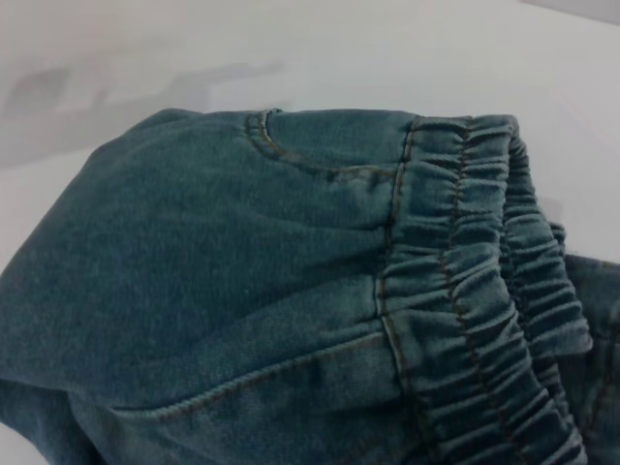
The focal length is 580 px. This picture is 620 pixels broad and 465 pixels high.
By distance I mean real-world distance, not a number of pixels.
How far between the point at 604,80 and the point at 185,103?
0.871 ft

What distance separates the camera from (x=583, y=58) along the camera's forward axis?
357mm

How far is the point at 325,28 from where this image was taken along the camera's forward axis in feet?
1.457

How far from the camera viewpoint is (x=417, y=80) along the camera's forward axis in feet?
1.232

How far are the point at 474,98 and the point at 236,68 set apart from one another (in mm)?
175

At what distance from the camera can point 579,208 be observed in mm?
281

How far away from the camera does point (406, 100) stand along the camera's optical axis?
0.364m

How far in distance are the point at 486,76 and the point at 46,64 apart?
1.129 feet

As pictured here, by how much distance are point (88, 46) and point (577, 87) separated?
0.375m

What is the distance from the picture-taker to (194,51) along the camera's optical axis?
45.7 centimetres

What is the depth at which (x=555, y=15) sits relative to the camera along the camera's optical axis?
1.296 feet

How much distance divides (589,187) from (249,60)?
0.256 meters

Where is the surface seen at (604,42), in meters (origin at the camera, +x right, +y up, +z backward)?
(0.177, 0.118, -0.365)

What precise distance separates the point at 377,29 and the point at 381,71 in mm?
56

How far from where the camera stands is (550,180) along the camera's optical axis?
29.6 cm

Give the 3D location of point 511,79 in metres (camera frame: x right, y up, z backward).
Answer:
(0.117, 0.093, -0.358)

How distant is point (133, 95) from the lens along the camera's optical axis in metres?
0.429

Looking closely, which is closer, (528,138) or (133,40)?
(528,138)

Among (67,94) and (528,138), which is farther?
(67,94)

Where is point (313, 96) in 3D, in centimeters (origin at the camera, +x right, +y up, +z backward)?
(-0.2, 9.1, -38.7)

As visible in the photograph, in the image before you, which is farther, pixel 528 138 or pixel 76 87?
pixel 76 87
